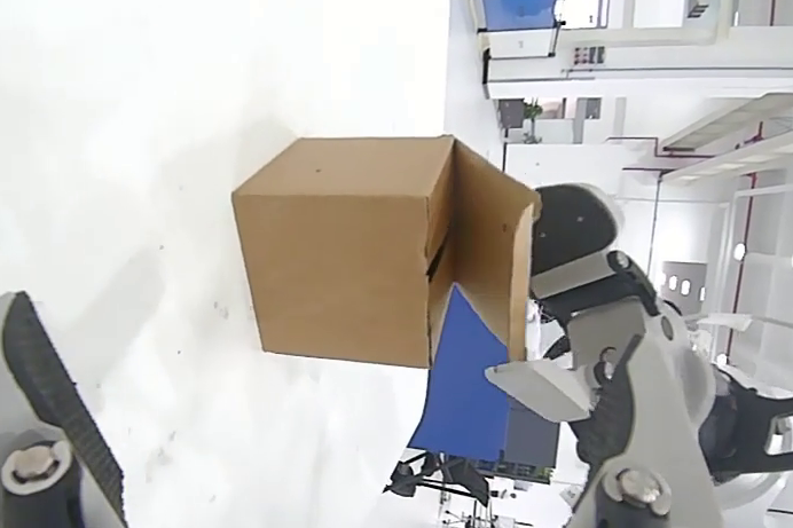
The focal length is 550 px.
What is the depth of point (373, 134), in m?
0.419
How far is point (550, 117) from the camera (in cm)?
622.1
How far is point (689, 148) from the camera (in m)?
6.002
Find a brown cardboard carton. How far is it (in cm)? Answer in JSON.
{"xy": [356, 236], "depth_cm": 21.5}
